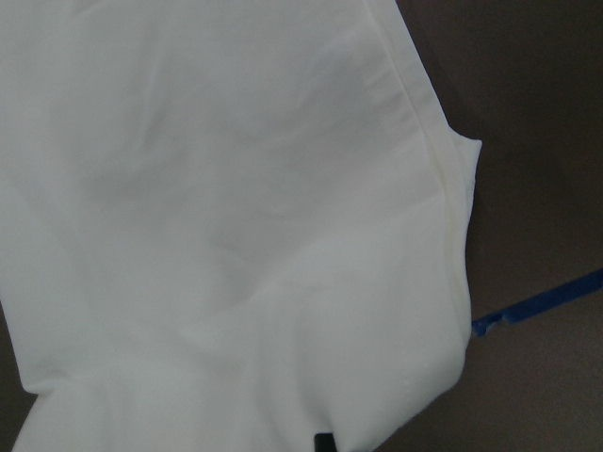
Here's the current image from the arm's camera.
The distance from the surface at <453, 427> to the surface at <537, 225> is 13.0 cm.
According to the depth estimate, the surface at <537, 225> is 24.2 cm from the camera.
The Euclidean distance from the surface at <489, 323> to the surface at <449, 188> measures 8.2 cm.
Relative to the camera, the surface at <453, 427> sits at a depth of 26.2 cm.
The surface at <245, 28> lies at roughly 26.5 cm from the camera.
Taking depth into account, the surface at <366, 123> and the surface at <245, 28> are 9.4 cm apart.
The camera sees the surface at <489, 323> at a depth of 25.3 cm.
